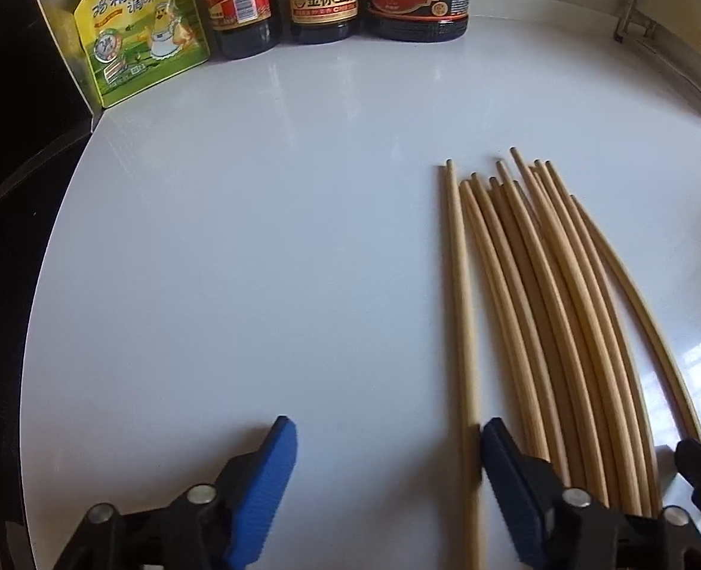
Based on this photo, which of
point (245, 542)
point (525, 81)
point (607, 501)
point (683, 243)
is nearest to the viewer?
point (245, 542)

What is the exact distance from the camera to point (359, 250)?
16.0cm

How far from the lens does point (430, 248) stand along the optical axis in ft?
0.517

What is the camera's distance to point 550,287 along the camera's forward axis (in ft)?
0.441

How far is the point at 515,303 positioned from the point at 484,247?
29mm

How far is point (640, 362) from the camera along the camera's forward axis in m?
0.120

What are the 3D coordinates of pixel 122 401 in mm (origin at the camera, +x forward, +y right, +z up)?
(134, -103, -47)

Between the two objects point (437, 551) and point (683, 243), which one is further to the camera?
point (683, 243)

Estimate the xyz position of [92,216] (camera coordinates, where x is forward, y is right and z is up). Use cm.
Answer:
(20.0, -17.5, 5.2)

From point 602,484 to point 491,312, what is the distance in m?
0.082

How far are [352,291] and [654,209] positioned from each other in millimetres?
193

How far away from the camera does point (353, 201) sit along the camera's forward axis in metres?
0.176

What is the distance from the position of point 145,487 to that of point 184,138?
0.218 m

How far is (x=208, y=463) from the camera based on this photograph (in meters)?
0.118

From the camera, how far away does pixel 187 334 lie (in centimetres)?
14.7

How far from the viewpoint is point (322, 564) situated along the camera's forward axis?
97 millimetres

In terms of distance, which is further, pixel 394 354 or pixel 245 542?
pixel 394 354

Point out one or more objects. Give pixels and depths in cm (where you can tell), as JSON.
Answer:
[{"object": "white counter", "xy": [247, 289], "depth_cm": 15.5}, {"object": "yellow-green pouch", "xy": [142, 32]}]
